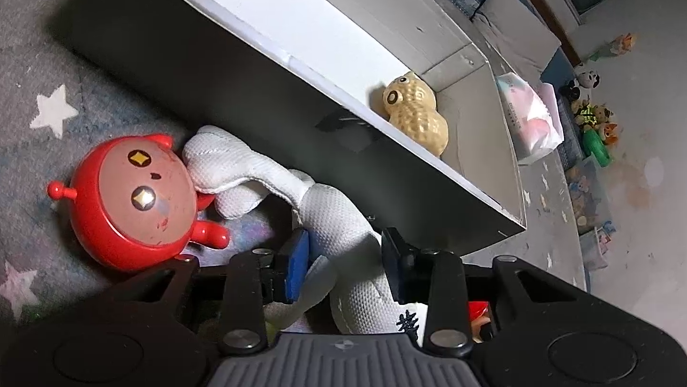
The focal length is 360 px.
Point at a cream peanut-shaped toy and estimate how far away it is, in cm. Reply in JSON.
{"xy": [415, 114], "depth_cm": 24.3}
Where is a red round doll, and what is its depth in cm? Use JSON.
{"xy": [134, 198], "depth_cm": 9.4}
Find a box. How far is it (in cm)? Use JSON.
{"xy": [200, 45], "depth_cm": 12.3}
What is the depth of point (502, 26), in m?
1.81
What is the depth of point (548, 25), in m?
2.27
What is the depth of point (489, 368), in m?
0.05
